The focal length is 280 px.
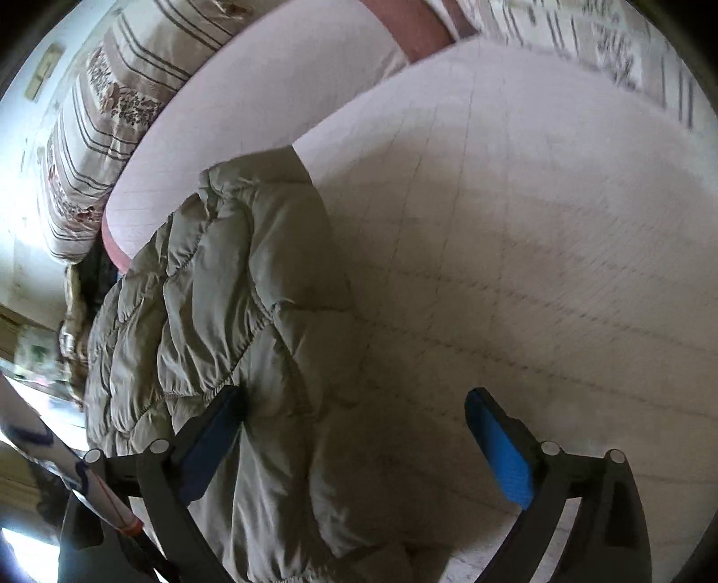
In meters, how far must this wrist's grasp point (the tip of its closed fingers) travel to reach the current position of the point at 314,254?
0.070

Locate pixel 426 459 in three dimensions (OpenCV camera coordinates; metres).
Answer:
(0.036, 0.076, 0.122)

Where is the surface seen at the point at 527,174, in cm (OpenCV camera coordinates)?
(10.8, -8.4, 13.4)

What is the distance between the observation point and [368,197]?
0.665 ft

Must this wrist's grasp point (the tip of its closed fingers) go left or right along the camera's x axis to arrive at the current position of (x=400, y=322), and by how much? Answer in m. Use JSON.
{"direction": "right", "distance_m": 0.024}

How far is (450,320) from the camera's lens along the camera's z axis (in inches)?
5.35

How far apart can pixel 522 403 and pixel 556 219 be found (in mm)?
99

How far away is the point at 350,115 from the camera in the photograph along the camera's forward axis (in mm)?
289

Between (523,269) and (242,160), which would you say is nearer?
(523,269)

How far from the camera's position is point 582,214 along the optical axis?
0.107m

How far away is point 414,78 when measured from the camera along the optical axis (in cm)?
25.6

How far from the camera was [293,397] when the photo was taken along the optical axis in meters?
0.105

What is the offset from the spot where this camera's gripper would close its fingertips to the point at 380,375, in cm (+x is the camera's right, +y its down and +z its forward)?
(1.3, 0.2, 2.3)

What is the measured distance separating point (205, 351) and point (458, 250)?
0.150 metres

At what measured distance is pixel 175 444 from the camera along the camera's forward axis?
0.214ft

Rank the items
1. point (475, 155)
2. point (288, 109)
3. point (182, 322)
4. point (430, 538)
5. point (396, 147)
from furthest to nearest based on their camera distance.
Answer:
1. point (288, 109)
2. point (396, 147)
3. point (475, 155)
4. point (182, 322)
5. point (430, 538)

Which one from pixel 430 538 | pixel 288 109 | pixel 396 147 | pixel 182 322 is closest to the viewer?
pixel 430 538

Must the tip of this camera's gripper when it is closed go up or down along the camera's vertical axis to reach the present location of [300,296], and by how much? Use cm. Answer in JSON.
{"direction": "up", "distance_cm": 4.2}

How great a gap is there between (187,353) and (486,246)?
0.175m

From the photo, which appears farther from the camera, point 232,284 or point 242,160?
point 242,160

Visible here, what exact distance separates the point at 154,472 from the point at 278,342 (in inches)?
2.91

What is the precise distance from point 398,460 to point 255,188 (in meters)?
0.184

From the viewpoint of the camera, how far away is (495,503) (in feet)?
0.305

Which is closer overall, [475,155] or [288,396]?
[288,396]

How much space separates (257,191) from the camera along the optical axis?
15.8 centimetres

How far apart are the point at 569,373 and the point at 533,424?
28 mm

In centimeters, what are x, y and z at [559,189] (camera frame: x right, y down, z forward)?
(12.0, -7.0, 11.9)
